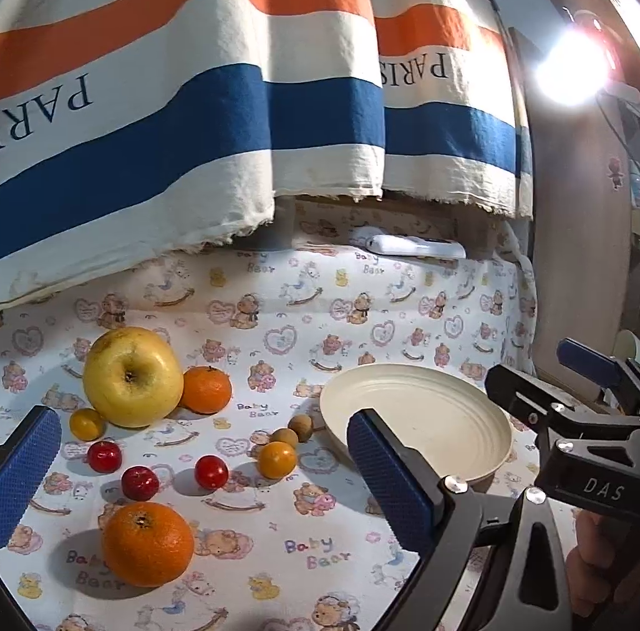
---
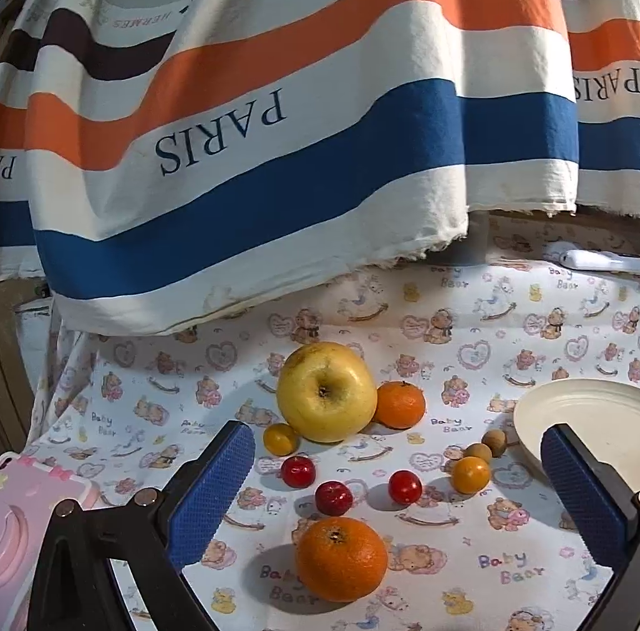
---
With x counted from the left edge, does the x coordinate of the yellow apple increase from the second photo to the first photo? no
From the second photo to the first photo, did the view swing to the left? no
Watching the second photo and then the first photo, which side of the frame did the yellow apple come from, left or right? right
